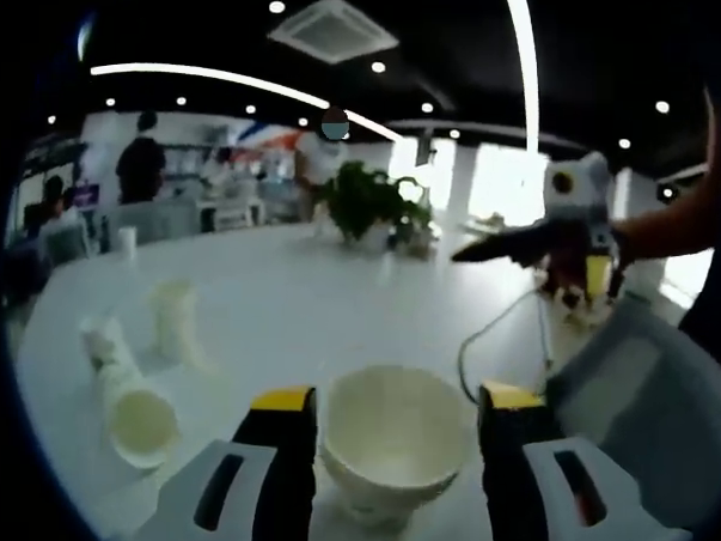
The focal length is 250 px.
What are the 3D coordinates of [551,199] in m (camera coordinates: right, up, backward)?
(0.199, 0.079, -0.205)

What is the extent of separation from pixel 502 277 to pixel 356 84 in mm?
4051

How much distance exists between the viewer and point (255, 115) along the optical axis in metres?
4.373

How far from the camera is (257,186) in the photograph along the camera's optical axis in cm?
285.2

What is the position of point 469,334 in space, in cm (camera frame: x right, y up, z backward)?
(17.9, -10.6, -38.5)

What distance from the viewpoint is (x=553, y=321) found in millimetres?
445

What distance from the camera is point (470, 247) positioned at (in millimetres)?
258

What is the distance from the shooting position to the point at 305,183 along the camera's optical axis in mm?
1468

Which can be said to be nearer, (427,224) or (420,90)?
(427,224)

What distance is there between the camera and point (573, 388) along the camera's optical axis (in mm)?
214

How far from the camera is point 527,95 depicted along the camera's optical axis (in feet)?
6.242

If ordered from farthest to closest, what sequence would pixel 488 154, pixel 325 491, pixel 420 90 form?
1. pixel 488 154
2. pixel 420 90
3. pixel 325 491

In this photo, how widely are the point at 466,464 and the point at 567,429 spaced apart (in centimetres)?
15.4

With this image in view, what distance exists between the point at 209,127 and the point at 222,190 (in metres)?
2.536

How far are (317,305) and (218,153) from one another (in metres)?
4.859

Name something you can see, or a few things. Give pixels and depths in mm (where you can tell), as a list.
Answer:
- grey chair (652, 393)
- white paper cup (389, 453)
- cable (486, 329)
- standing cup (173, 321): 227 mm
- potted plant (365, 207): 754 mm

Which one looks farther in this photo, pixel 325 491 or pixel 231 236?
pixel 231 236

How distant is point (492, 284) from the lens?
26.15 inches
